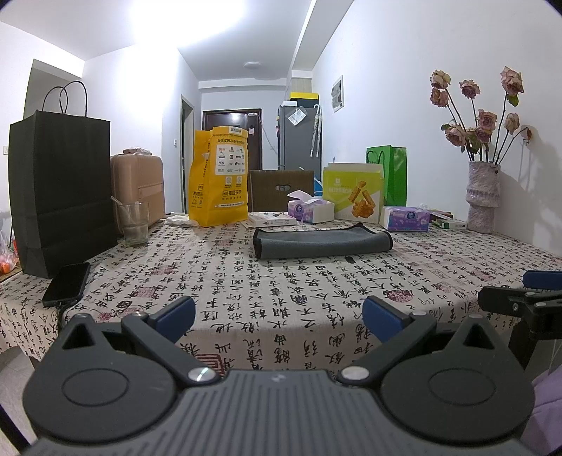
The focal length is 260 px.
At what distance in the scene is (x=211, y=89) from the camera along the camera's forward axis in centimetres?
432.1

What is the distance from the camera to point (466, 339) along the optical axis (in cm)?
6.5

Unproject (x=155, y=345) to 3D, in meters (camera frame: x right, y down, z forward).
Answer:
(-0.038, 0.034, 0.069)

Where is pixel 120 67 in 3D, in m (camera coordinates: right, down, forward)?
(-2.027, -2.131, 2.364)

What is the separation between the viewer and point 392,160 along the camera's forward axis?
82.7cm

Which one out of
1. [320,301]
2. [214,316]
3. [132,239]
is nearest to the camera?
[214,316]

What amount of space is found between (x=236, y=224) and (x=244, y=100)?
460.2cm

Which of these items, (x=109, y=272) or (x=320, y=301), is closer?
(x=320, y=301)

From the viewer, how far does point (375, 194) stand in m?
0.797

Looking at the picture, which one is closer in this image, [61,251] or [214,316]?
[214,316]

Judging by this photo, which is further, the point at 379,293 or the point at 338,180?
the point at 338,180

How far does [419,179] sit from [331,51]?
7.348 ft

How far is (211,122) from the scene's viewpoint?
4.679m

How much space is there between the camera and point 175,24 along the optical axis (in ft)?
6.913

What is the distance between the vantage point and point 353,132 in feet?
7.094

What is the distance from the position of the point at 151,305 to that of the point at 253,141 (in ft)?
16.105

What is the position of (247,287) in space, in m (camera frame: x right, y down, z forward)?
(-0.047, 0.078, 0.381)

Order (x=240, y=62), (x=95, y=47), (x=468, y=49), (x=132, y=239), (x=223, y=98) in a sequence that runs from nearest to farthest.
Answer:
(x=132, y=239)
(x=468, y=49)
(x=95, y=47)
(x=240, y=62)
(x=223, y=98)

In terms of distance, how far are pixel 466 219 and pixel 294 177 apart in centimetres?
100.4

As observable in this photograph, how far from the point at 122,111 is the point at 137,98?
0.246 meters

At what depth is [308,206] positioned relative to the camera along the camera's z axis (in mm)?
803

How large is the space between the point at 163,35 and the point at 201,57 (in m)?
0.916

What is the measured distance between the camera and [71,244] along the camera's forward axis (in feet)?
1.352
